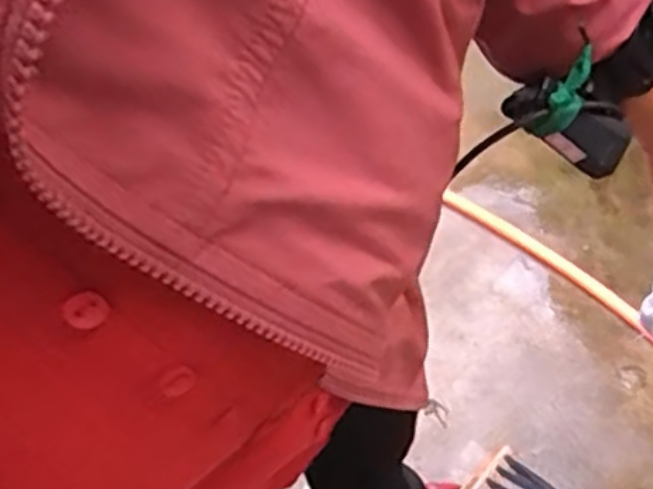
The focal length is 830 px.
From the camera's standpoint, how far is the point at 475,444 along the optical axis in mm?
1419

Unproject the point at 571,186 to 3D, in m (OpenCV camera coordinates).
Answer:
(0.539, -0.130, 1.787)

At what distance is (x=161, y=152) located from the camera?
0.676 ft

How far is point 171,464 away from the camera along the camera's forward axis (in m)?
0.267

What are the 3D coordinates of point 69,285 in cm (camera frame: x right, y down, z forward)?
(-6.1, 1.1, 21.9)

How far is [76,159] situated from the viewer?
197 millimetres

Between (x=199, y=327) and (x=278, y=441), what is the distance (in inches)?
7.24

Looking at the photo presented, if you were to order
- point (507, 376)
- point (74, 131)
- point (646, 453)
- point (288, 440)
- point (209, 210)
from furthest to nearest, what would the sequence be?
point (507, 376) > point (646, 453) > point (288, 440) > point (209, 210) > point (74, 131)

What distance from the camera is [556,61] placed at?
467 millimetres

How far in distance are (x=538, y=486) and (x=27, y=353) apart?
1.060m

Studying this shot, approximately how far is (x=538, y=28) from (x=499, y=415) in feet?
3.662

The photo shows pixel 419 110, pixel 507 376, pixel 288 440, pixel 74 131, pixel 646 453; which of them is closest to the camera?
pixel 74 131

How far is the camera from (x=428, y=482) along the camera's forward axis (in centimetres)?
133.0

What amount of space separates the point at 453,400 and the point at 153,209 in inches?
53.11

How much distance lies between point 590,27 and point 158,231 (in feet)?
1.033

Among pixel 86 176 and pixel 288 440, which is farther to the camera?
pixel 288 440

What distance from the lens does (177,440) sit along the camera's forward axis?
0.849 ft

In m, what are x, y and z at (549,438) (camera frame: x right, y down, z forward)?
(0.390, 0.344, 1.413)

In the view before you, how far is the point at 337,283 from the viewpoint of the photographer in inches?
9.79

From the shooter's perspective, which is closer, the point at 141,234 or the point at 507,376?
the point at 141,234

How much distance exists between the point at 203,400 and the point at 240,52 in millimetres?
103

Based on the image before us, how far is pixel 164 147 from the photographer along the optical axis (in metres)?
0.206

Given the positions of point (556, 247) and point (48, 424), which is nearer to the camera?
point (48, 424)
